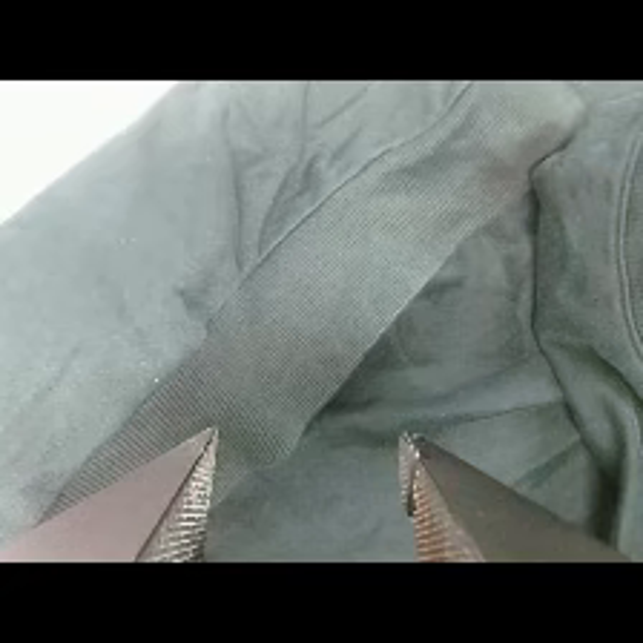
The 3D distance between pixel <124, 99> and pixel <47, 130> comes to 0.038 meters.
From the viewpoint of this photo, pixel <73, 101> is 0.315 meters away.
The z-distance from the camera to pixel <124, 99> is 0.317 meters.
The depth of pixel <33, 182> is 0.305 meters.
